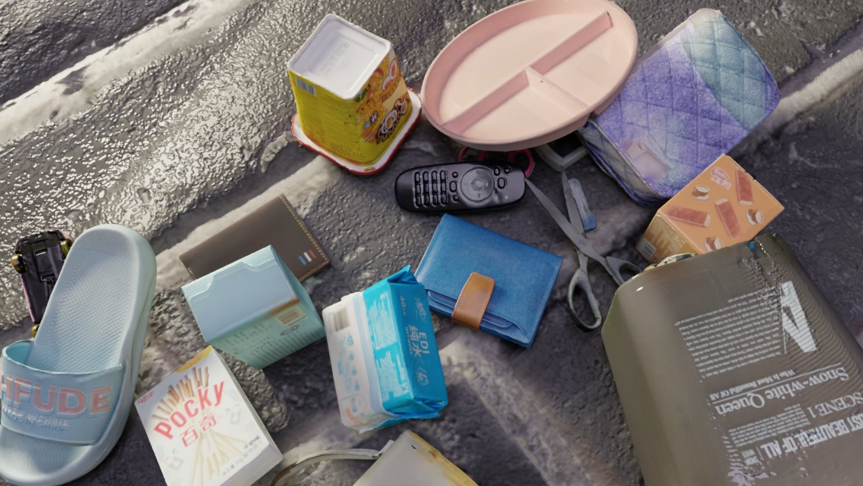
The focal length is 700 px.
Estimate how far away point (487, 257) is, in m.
0.670
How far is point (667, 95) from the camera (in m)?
0.688
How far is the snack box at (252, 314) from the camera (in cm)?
60.3
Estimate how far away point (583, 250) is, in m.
0.690
